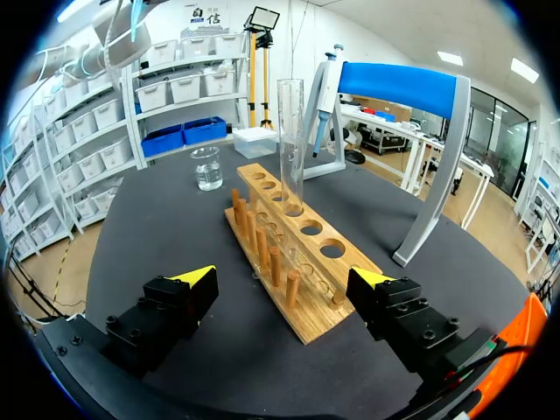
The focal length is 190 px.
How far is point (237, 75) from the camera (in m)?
1.674
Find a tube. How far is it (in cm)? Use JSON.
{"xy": [290, 87], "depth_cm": 11.4}
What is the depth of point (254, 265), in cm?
21.8
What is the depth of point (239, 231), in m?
0.263
